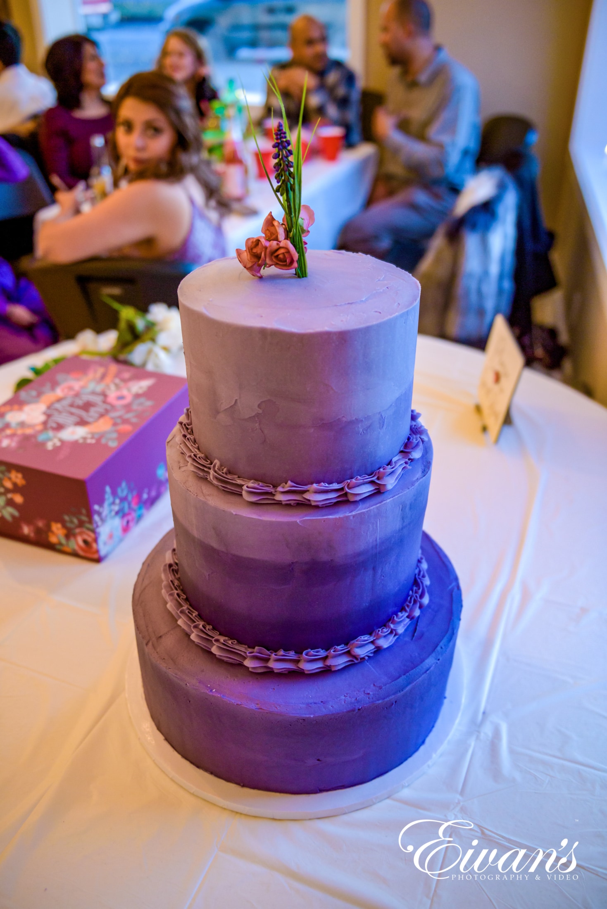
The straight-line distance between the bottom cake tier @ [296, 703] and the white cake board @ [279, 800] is 10cm.
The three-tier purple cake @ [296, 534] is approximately 21cm in width.
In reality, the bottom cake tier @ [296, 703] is 24cm wide.
